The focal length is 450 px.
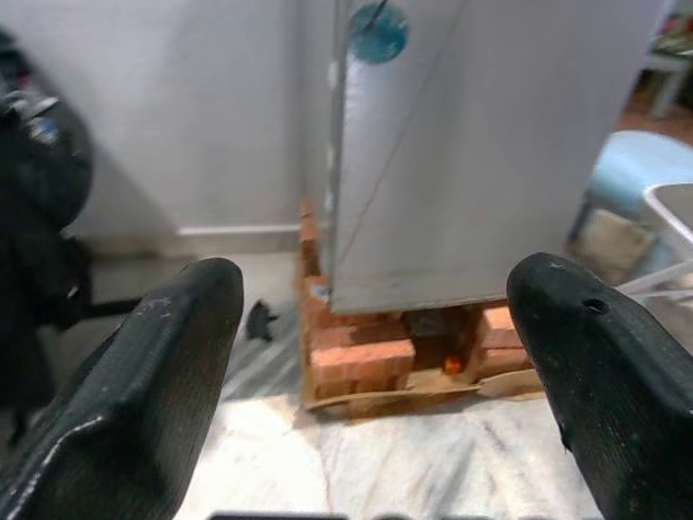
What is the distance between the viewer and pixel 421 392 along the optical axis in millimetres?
911

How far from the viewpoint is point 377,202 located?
697mm

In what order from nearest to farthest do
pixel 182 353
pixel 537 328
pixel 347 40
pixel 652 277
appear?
pixel 182 353 < pixel 537 328 < pixel 347 40 < pixel 652 277

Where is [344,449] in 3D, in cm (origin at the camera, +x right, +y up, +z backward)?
(-0.3, -37.3, -87.5)

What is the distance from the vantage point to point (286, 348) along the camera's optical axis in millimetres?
1054

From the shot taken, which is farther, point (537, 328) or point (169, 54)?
point (169, 54)

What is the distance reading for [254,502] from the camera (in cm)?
79.8

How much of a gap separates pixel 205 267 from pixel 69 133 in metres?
0.888

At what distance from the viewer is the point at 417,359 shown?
3.391 feet

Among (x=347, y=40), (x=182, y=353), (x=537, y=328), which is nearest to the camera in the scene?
(x=182, y=353)

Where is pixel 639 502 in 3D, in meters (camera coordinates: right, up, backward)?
(0.042, -0.035, -0.063)

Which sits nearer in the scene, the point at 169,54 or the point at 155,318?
the point at 155,318

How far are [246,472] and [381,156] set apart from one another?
24.82 inches

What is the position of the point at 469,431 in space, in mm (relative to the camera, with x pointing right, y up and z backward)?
(254, -354, -912)

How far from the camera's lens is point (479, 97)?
1.995ft

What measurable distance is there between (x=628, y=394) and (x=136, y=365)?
0.228 ft

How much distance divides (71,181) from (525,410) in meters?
0.999

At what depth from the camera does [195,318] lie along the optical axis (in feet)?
0.239

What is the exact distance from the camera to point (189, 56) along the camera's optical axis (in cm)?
96.8

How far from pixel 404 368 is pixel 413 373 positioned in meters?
0.098

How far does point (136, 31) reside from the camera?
925 millimetres

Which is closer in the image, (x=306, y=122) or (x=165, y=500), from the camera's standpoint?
(x=165, y=500)

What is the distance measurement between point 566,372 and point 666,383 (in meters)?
0.021
